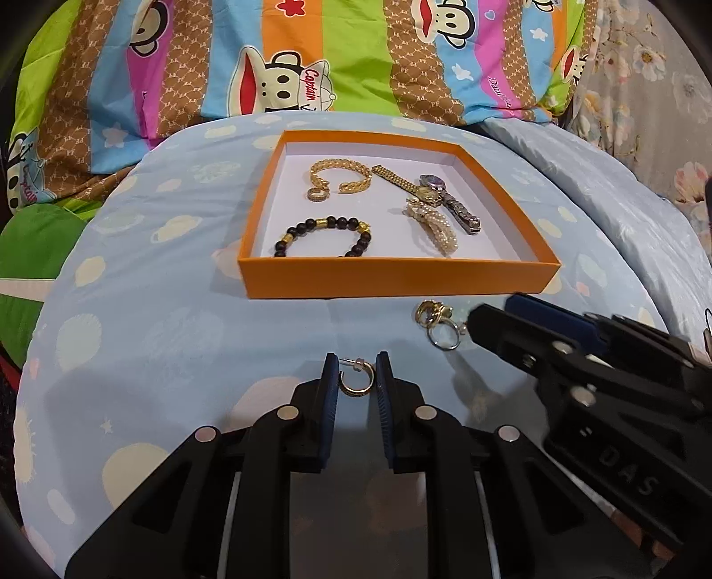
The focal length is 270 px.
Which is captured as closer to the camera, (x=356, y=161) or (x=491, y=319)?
(x=491, y=319)

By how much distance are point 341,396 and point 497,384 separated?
3.33 inches

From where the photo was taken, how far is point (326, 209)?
0.21m

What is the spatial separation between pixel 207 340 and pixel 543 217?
35.1 centimetres

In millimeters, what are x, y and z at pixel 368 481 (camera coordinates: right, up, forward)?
(5, -82, 96)

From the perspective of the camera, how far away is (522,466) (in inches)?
2.00

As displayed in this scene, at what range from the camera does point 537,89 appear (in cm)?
55.7

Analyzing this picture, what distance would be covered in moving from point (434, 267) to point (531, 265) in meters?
0.07

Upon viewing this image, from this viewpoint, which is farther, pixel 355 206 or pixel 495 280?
pixel 355 206

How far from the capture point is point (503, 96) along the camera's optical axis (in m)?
0.53

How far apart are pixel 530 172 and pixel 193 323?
1.666 feet

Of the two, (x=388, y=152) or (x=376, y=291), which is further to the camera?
(x=388, y=152)

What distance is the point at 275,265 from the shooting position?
0.431ft

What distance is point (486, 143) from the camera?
1.431 ft

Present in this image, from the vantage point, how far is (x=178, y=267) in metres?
0.16

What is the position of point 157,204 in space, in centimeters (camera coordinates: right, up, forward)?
(-18.8, 8.0, 20.1)

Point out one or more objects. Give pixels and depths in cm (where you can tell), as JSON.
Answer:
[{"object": "pale blue sheet", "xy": [178, 321], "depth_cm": 13.3}, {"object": "small gold hoop earring", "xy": [354, 381]}, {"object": "black bead bracelet", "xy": [327, 238]}, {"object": "small ring", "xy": [318, 195]}, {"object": "gold chain bracelet", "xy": [341, 176]}, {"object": "orange box", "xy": [392, 279], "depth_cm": 14.8}]

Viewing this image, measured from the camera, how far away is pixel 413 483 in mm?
97
